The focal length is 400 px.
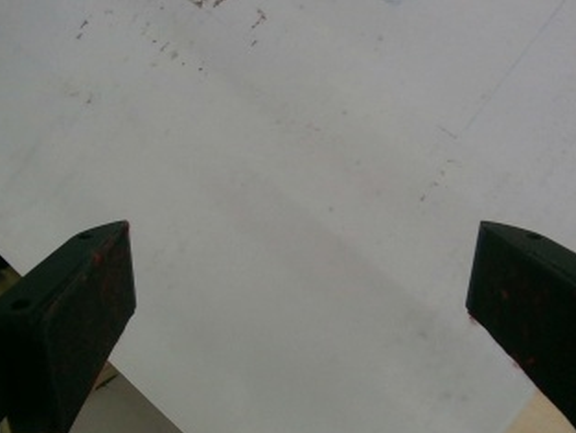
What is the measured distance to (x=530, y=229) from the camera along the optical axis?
24.1 cm

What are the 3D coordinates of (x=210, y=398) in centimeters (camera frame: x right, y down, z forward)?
(-4.6, 10.8, 23.5)

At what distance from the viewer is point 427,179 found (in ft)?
0.814

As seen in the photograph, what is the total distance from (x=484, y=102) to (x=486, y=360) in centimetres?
15.3

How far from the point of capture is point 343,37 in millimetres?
265

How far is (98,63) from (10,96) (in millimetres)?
68

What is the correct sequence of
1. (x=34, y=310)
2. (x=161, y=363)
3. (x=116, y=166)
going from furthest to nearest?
(x=116, y=166)
(x=161, y=363)
(x=34, y=310)

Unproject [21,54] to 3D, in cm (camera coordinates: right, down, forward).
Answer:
(-19.2, -11.7, 27.4)

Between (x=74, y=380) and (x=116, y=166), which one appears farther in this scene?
(x=116, y=166)

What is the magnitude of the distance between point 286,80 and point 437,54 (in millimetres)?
97

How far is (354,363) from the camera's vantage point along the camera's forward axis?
0.768 ft

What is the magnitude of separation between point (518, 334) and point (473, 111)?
0.657ft

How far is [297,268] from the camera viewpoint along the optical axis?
0.244 metres

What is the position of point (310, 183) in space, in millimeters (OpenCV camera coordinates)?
(13, -21, 251)

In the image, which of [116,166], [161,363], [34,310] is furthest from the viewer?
[116,166]

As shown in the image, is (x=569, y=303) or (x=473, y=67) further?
(x=473, y=67)

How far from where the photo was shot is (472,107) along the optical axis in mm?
254

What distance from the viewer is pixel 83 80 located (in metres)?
0.270

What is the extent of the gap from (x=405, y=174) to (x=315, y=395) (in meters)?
0.142

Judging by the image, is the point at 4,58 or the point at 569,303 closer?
the point at 569,303

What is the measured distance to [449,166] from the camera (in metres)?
0.249

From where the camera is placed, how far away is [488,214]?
243 millimetres

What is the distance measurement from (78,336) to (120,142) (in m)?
0.218
